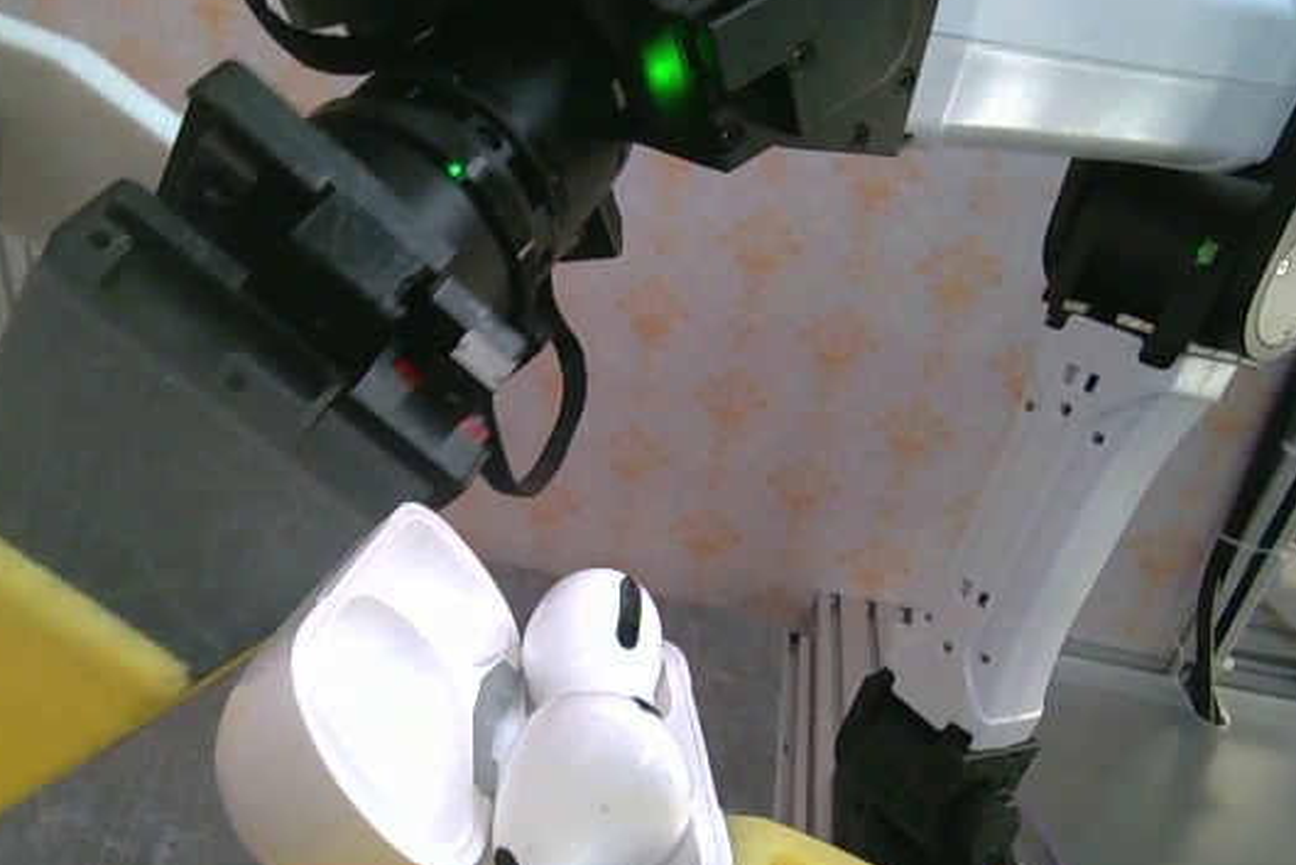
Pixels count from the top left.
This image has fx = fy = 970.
Q1. Trimming one side off the image so that the hinged lid is cut out, which side goes, the left or right?
A1. left

Q2. Suppose two grippers wait at opposite side edges of the image. Which one, left or right, has the longer reach to the hinged lid?
A2. right

